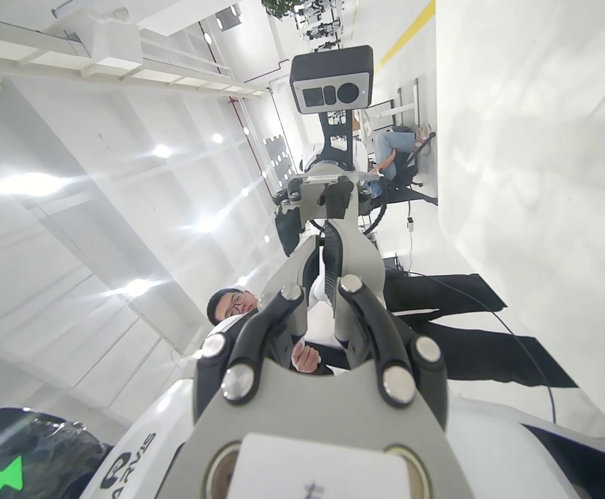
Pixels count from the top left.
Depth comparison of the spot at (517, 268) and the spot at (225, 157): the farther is the spot at (225, 157).
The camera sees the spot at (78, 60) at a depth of 3.46m.
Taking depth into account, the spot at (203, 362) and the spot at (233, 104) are 8.33m apart.
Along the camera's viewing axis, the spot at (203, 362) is 0.07m out.
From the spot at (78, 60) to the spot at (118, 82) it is 0.67m.
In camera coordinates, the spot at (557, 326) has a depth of 0.22m.
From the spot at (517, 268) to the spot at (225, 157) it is 6.69m.
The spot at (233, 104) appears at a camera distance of 6.72m.
